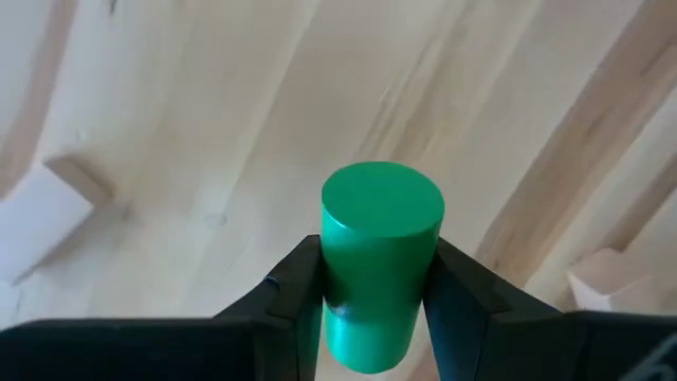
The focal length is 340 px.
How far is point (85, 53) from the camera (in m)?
0.151
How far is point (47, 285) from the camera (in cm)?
18.4
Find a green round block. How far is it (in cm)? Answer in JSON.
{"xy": [382, 200], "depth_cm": 8.3}
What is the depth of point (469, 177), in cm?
18.7
